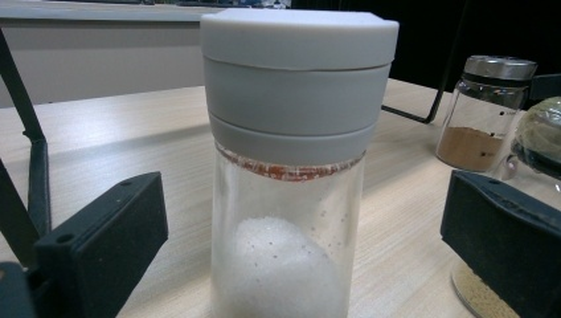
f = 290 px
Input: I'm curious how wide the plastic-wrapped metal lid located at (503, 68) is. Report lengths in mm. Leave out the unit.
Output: 20
